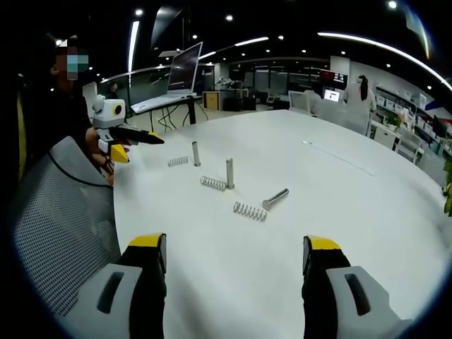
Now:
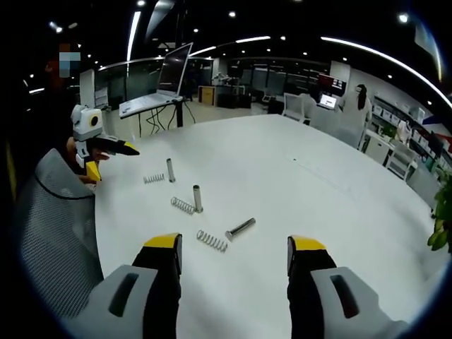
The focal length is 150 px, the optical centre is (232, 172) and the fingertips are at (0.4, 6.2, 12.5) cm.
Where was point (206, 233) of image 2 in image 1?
[243, 204]
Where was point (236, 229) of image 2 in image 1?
[273, 199]
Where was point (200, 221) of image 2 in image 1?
[234, 196]
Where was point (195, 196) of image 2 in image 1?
[227, 171]
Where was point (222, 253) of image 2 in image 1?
[262, 223]
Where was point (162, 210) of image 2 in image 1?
[190, 189]
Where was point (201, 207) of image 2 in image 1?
[233, 184]
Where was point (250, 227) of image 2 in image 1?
[284, 197]
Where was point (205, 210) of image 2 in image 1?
[237, 187]
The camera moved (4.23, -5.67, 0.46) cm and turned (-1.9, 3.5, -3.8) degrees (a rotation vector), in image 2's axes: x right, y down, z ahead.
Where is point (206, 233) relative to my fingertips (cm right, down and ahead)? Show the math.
In image 1: (243, 204)
Lens distortion: too large to triangulate
Depth by eye ≈ 23.6 cm
Right of the camera ≈ -4.3 cm
Down from the camera ≈ 10.4 cm
From the fingertips = (right, down, depth) - fingertips = (-4.3, 10.4, 23.6) - (0.4, 6.2, 12.5) = (-4.7, 4.2, 11.1) cm
Would the fingertips close on that exact spot? no
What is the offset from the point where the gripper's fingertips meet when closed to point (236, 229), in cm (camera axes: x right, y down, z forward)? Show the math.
In image 1: (273, 199)
Lens distortion: too large to triangulate
Depth by eye ≈ 24.2 cm
Right of the camera ≈ 0.8 cm
Down from the camera ≈ 9.8 cm
From the fingertips = (right, down, depth) - fingertips = (0.8, 9.8, 24.2) - (0.4, 6.2, 12.5) = (0.4, 3.6, 11.7) cm
Would the fingertips close on that exact spot? no
